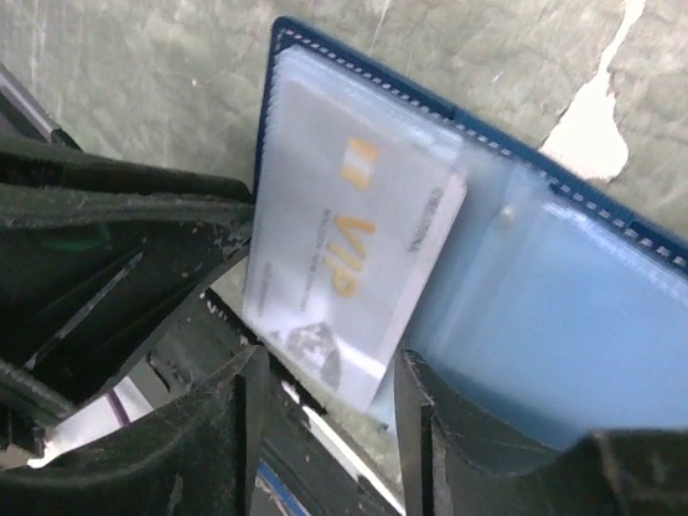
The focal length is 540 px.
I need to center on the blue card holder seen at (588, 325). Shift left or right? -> Right.
